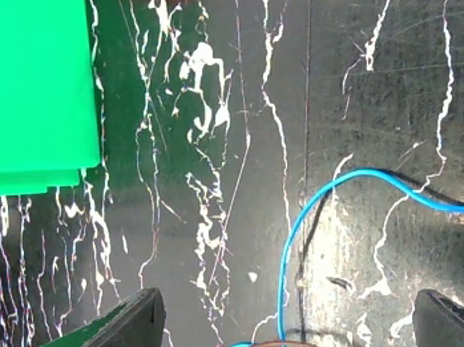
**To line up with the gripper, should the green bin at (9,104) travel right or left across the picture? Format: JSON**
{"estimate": "right"}

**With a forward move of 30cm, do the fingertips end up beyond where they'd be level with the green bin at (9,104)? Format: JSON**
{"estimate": true}

